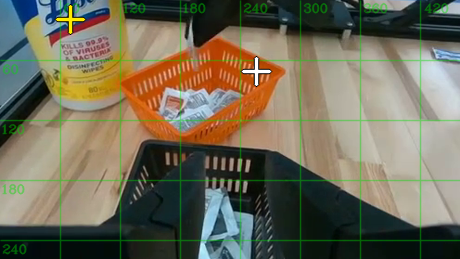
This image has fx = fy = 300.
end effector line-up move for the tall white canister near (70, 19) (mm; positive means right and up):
[-149, +43]
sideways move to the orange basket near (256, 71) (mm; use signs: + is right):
+46
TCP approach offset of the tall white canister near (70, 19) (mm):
216
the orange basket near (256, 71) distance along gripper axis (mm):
266
